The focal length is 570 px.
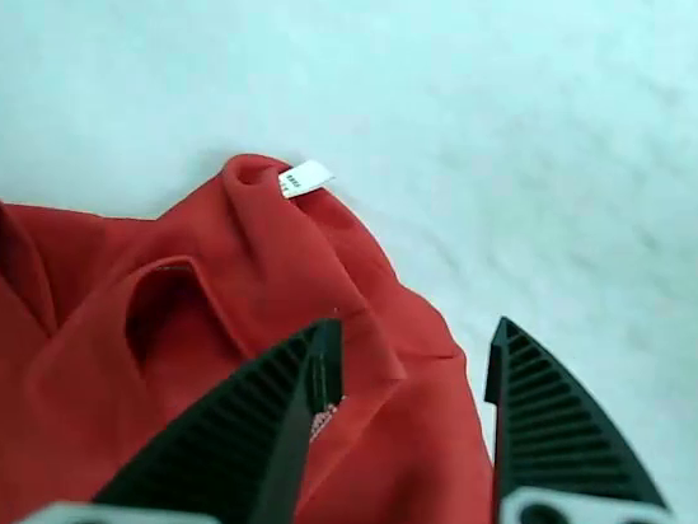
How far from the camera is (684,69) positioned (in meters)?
0.165

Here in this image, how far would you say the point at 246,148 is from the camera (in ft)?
0.608

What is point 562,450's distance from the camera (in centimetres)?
8.9

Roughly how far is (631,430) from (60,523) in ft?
0.604

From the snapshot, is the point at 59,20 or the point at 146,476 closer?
the point at 146,476

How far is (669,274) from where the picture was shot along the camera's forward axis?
0.181 metres

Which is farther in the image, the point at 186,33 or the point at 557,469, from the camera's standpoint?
the point at 186,33

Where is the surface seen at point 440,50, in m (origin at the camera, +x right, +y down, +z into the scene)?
(0.028, -0.064, 0.172)

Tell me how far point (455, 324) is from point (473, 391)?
2.4cm

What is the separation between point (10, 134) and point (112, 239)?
0.166 feet

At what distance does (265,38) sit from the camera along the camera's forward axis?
17.8 cm

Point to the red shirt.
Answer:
(154, 345)

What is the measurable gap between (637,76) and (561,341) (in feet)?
0.282

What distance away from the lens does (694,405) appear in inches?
7.57

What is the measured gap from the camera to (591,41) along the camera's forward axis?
0.167 m

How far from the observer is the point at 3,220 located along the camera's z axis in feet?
0.631

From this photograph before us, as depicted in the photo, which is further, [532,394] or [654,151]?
[654,151]

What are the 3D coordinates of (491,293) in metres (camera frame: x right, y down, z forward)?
(0.047, 0.010, 0.188)
